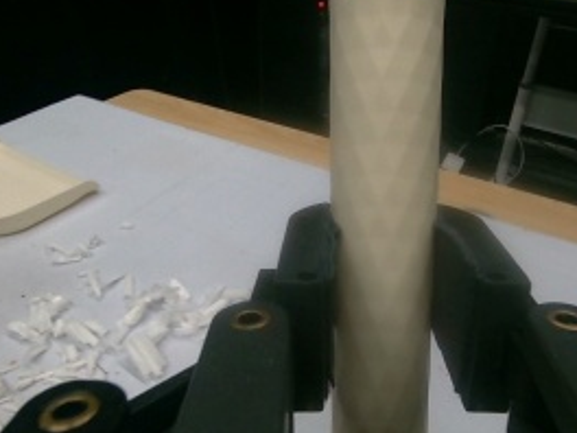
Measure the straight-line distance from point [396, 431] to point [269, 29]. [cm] 160.1 centimeters
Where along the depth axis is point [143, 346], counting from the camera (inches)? 12.6 inches
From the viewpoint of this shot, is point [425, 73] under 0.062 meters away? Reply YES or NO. NO
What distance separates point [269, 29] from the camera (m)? 1.560 meters
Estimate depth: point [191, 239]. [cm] 41.3 centimeters
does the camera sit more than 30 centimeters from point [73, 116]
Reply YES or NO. YES
